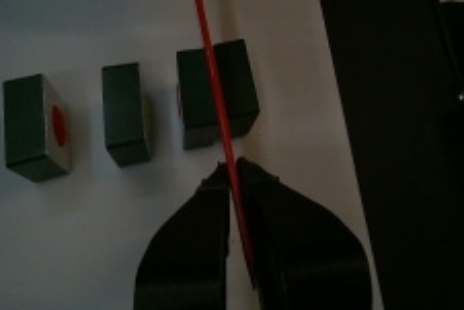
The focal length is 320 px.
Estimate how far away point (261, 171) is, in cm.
12.3
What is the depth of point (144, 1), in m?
0.222
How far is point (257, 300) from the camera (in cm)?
18.8
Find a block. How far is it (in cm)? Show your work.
Position in the image: (35, 118)
Endpoints: (5, 130), (68, 126)
Size in pixels = sqrt((68 - 5)^2 + (130 - 126)^2) = 63 px
Actual size: about 3.4 cm
Distance = focal length * actual size / size in pixels = 320 * 3.4 / 63 = 17.3 cm
